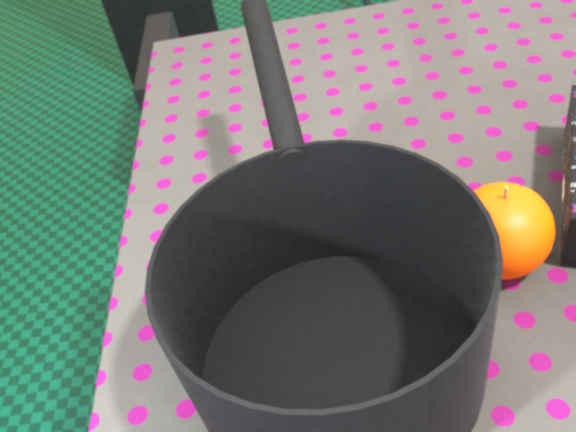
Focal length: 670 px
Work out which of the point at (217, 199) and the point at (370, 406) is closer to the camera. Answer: The point at (370, 406).
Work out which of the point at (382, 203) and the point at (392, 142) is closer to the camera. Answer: The point at (382, 203).
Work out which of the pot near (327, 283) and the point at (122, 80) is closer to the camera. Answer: The pot near (327, 283).
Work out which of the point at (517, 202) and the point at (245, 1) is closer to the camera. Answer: The point at (517, 202).
